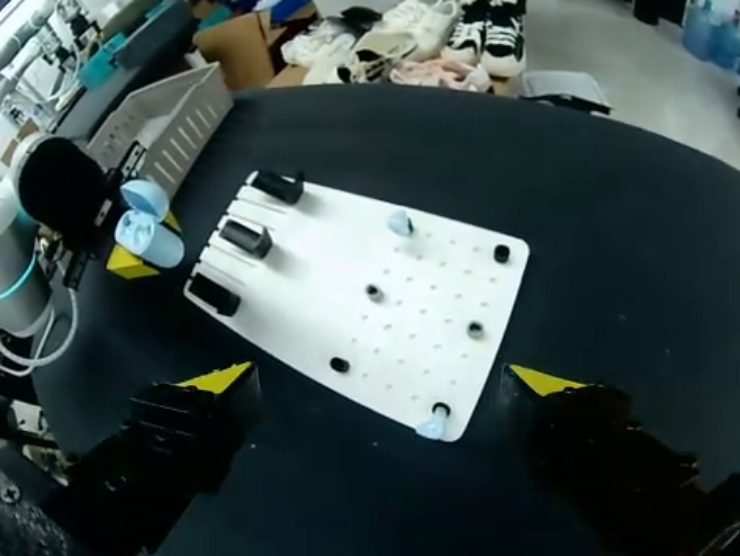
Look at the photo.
How broad is the board?
(A) 0.074m
(B) 0.341m
(C) 0.159m
(D) 0.035m
=> C
I need to know which of the blue earbud and the board is farther from the camera.
(A) the board
(B) the blue earbud
=> A
distance camera the open case
(A) 0.037m
(B) 0.309m
(C) 0.076m
(D) 0.153m
=> D
